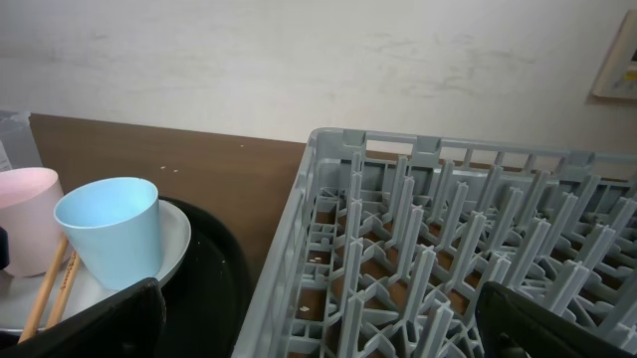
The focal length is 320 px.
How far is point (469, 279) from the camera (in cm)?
32.7
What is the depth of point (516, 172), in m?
0.43
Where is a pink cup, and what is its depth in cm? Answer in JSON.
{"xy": [30, 184], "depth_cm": 31.5}
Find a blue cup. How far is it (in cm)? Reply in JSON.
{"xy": [106, 213], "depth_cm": 30.6}
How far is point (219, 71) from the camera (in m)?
0.60
